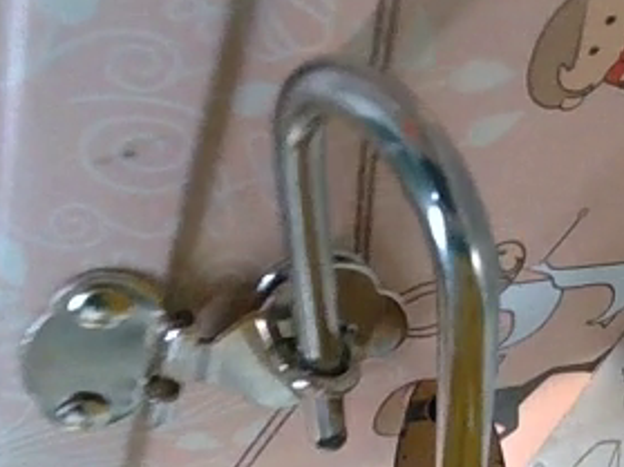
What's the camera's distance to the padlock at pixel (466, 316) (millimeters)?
That's 67 mm.
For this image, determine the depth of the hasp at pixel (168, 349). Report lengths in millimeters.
Roughly 86 mm.
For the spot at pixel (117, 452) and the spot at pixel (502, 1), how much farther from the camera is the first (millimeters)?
Estimated 27 mm.
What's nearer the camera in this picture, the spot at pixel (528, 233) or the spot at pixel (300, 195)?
The spot at pixel (300, 195) is the nearer one.
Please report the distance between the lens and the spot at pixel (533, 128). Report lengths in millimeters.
84 mm or so.
